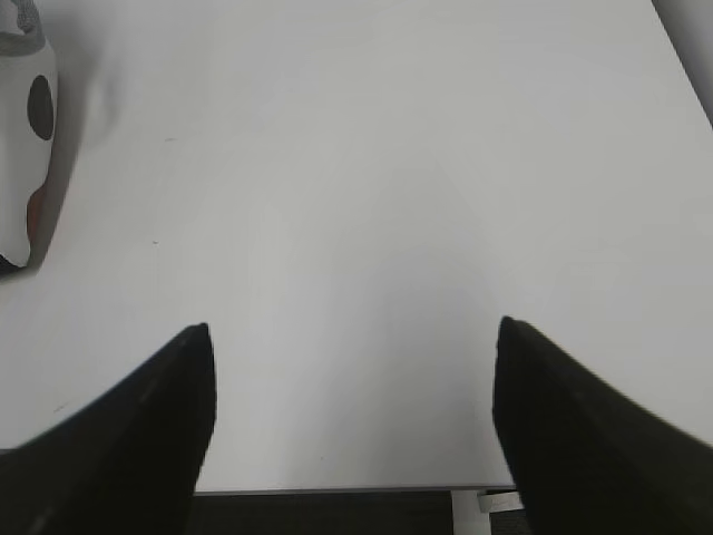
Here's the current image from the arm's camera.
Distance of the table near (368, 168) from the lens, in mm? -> 430 mm
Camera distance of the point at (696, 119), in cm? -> 44.8 cm
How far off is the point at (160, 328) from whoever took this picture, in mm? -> 369 mm
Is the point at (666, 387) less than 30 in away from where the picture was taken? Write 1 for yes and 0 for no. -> 1
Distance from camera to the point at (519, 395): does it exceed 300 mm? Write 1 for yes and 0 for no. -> 0
